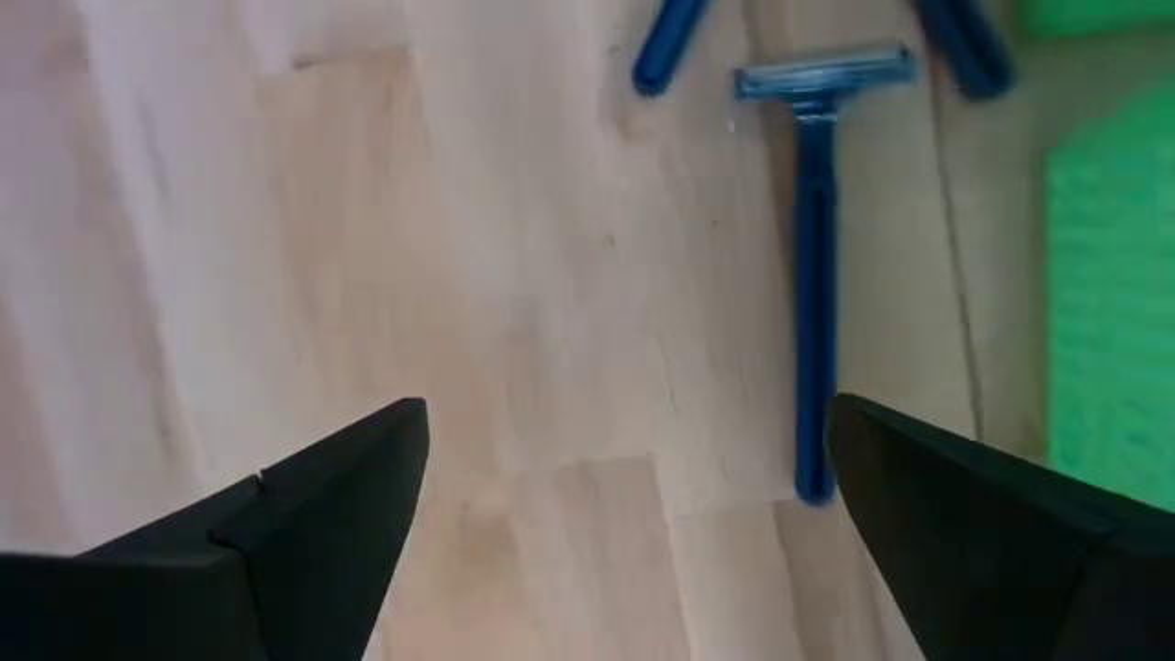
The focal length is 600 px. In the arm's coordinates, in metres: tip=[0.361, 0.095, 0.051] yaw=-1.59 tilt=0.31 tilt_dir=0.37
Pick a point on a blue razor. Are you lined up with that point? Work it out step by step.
Blue razor: pixel (817, 81)
Going straight down, the gripper lands at: (650, 380)
Error right in the picture ≈ 0.041 m
Error up in the picture ≈ 0.076 m
Picture right, in the arm's axes = (cos(yaw), sin(yaw)) = (cos(-1.59), sin(-1.59)) = (-0.019, -1.000)
Picture up, in the arm's axes = (-sin(yaw), cos(yaw)) = (1.000, -0.019)
Move = error right · picture right + error up · picture up = 0.041 · (-0.019, -1.000) + 0.076 · (1.000, -0.019) = (0.075, -0.042) m
Goal = tip + move = (0.361, 0.095) + (0.075, -0.042) = (0.436, 0.053) m
Length of the move = √(0.075² + (-0.042)²) = 0.086 m
Lined up (within 0.02 m)? 0.086 ≥ 0.02, so no
